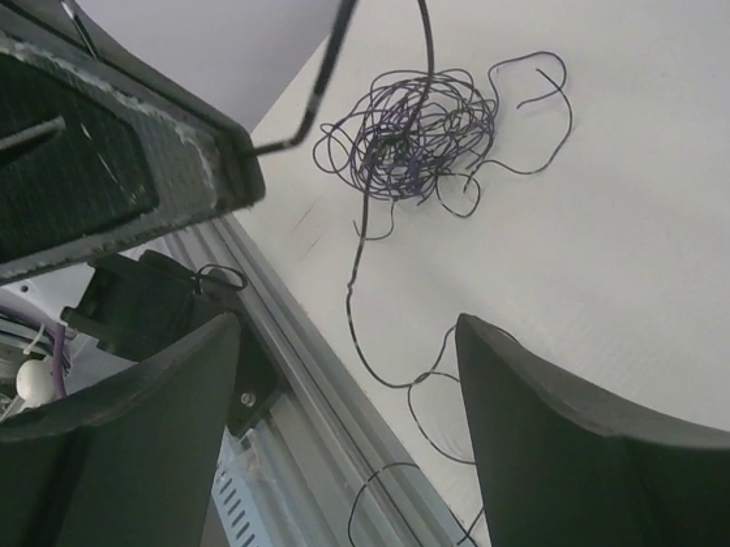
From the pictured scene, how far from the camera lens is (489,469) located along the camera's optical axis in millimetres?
116

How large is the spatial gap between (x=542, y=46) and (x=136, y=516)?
446 millimetres

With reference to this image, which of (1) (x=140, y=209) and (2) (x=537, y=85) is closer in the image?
(1) (x=140, y=209)

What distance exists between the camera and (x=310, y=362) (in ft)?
1.408

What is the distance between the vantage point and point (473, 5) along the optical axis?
1.623ft

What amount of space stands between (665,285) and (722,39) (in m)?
0.172

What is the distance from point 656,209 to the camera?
0.311 metres

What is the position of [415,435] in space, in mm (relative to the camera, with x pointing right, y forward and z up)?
(34, 344, -109)

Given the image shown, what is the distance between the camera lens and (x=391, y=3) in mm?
586

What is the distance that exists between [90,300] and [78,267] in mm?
27

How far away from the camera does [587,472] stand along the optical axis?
0.227ft

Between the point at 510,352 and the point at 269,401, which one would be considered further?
the point at 269,401

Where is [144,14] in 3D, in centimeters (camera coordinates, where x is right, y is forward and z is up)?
(-25.8, 58.1, 30.2)

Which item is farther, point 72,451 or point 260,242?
point 260,242

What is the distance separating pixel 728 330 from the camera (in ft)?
0.866

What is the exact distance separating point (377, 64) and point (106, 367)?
496mm

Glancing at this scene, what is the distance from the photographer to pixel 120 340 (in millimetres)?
379

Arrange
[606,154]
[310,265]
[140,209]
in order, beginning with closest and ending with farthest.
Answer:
[140,209] < [606,154] < [310,265]

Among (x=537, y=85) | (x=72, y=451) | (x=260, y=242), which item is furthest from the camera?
(x=260, y=242)

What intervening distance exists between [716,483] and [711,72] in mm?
365

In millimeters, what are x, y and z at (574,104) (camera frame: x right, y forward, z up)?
(154, 377, 124)

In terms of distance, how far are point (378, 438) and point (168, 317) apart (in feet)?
0.621

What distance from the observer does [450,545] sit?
0.300m
